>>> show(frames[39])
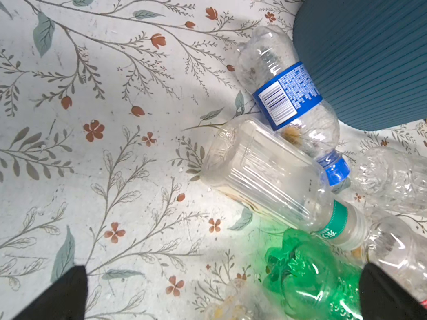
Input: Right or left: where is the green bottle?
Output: right
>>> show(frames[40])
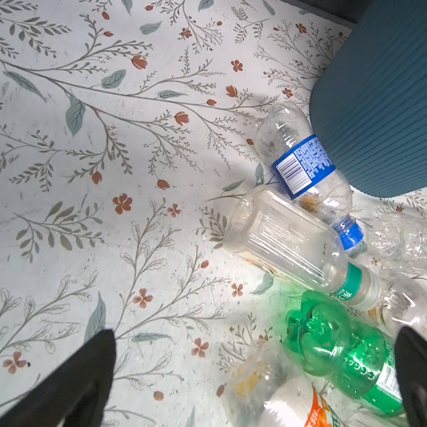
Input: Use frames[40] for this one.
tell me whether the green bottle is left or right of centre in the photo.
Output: right
